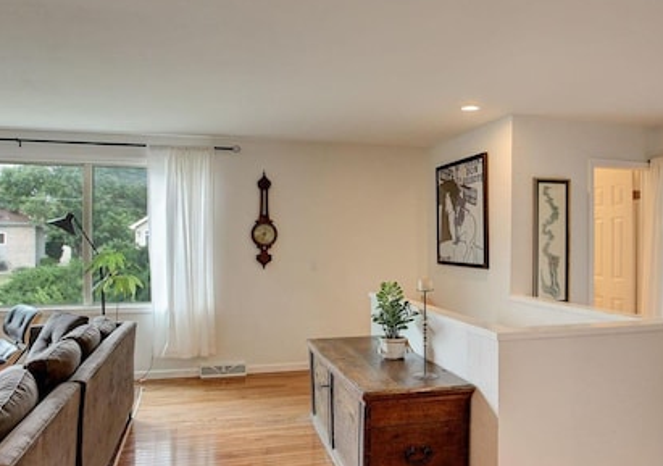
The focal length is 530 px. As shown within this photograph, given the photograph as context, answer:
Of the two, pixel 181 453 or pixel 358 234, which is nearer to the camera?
pixel 181 453

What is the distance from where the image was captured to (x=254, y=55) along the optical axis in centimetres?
301

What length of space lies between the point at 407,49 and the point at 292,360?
3.67 m

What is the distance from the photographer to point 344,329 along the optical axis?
5.67 metres

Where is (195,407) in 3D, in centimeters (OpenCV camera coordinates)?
(-111, 144, 438)

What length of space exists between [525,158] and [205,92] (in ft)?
8.21

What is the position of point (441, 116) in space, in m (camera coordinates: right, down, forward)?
(0.92, -0.96, 4.39)

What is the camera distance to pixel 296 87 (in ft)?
11.9

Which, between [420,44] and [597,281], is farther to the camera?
[597,281]

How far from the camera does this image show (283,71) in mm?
3279

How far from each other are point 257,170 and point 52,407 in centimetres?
370

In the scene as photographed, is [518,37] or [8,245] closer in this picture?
[518,37]

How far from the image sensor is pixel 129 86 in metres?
3.64

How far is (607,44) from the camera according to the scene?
273 cm

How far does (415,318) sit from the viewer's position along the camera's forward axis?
11.1 ft

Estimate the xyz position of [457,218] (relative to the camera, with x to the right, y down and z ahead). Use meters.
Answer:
(1.22, -0.14, 5.07)

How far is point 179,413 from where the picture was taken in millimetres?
4222

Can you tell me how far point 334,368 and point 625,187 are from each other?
3.50 metres

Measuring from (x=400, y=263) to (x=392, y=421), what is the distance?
337cm

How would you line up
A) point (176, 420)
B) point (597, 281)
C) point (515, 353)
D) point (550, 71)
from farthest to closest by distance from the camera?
point (597, 281) > point (176, 420) > point (550, 71) > point (515, 353)

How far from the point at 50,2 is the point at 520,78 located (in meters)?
2.56

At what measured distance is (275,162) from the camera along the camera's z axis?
18.3ft

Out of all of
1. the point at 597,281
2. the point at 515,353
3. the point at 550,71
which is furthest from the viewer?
the point at 597,281
